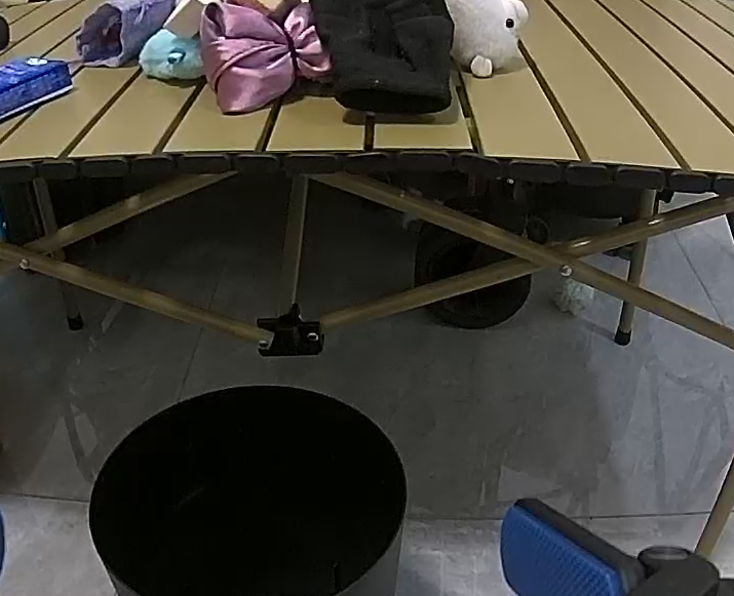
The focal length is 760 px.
Q1. What depth would a depth sensor at the camera report for point (121, 397)?
A1. 39.3in.

Q2. Compare the depth of point (415, 400) and point (399, 219). Which is farther?
A2. Point (399, 219).

Q3. Is point (496, 309) less than 30in away from where the picture was taken?
A3. No.

Q4. Which is the more faraway one, point (223, 61) or point (72, 454)?
A4. Point (72, 454).

